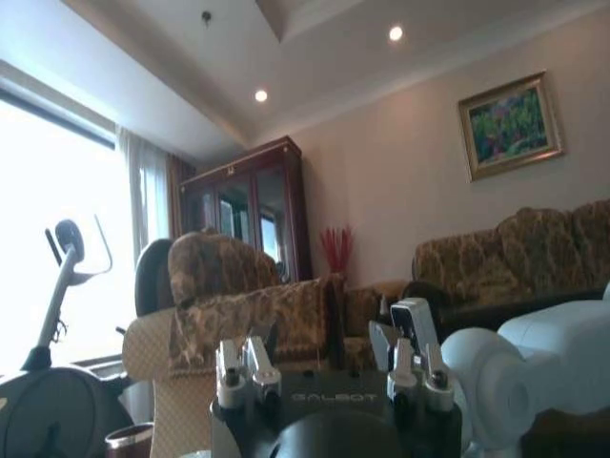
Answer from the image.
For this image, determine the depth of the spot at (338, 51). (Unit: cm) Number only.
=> 307.3
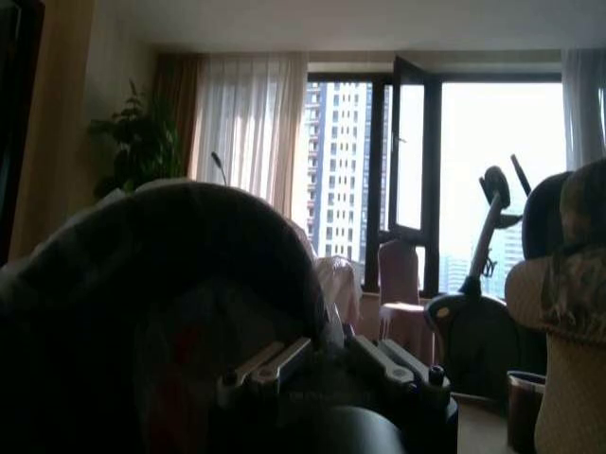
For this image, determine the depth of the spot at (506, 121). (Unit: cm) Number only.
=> 328.0
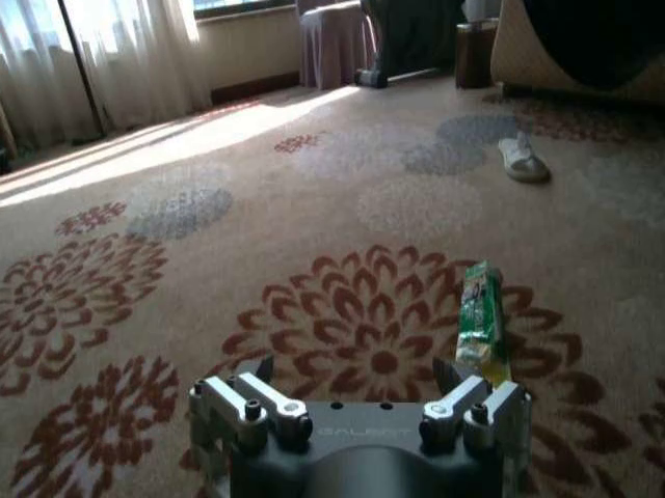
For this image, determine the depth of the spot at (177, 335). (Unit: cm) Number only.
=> 62.6
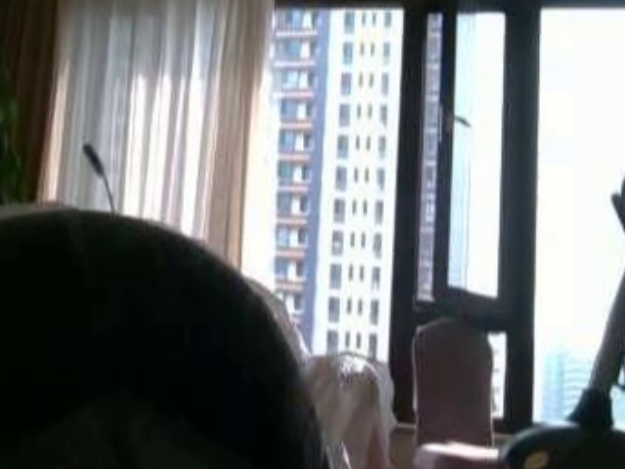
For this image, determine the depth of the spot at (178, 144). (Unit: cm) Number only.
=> 332.7
